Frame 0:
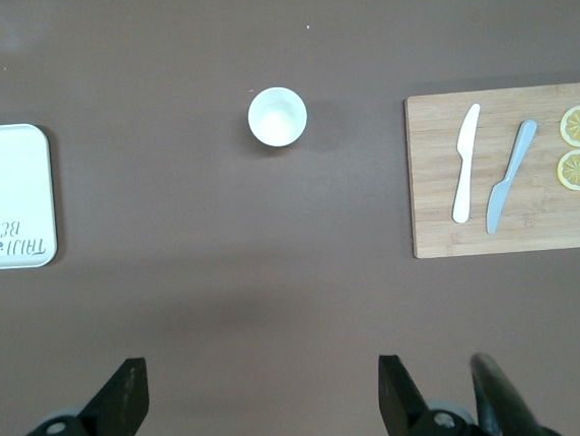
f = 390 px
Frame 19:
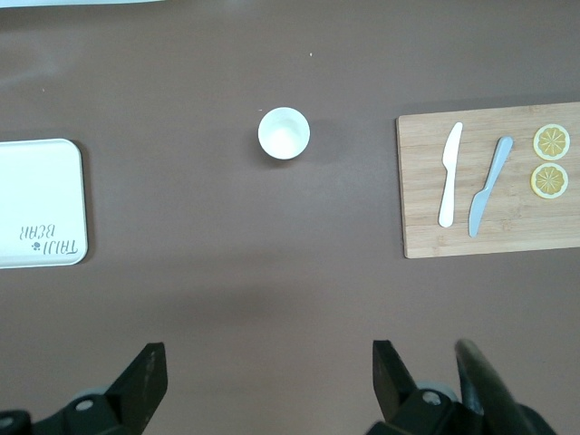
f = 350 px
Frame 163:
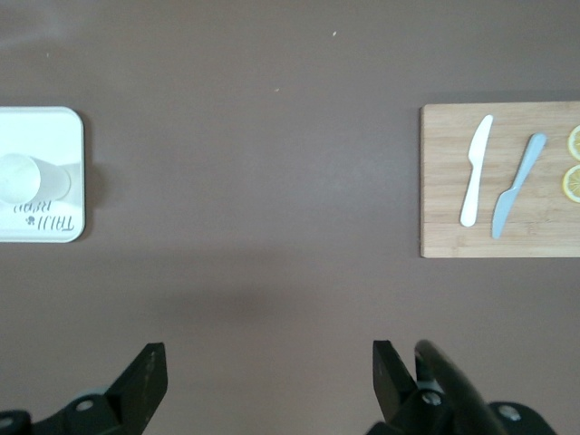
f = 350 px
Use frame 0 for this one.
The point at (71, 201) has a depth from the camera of 610 mm.
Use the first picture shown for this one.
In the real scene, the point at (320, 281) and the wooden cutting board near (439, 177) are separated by 237 mm, point to point.
